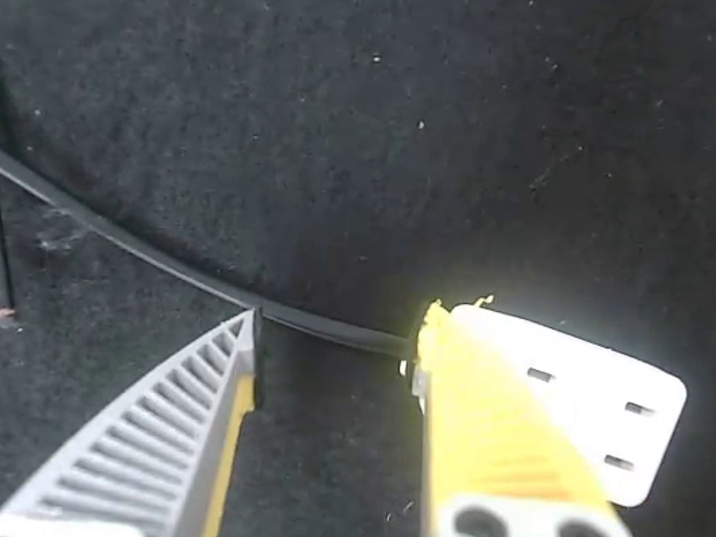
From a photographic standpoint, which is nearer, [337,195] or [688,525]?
[337,195]

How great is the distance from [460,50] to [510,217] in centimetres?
3.9

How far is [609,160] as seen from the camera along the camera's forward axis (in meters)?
0.144

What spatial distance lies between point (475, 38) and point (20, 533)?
124 millimetres

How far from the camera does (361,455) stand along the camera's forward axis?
14.6cm

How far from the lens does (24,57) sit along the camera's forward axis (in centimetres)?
12.6

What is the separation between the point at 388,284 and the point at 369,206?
1.8cm

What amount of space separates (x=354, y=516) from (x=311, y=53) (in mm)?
107

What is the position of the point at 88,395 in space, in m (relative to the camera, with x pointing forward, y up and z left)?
(0.137, -0.029, 0.061)

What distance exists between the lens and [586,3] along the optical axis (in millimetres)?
138

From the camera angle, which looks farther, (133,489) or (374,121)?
(374,121)

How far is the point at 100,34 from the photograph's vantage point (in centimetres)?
12.7

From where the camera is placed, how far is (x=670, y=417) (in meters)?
0.130

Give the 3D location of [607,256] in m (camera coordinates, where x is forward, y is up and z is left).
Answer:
(0.147, 0.003, -0.058)

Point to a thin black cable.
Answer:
[108,233]

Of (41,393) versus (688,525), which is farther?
(688,525)

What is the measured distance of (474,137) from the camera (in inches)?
5.49

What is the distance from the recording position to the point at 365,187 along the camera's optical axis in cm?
13.8

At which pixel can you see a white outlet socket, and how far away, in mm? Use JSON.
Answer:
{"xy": [584, 403], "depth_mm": 129}
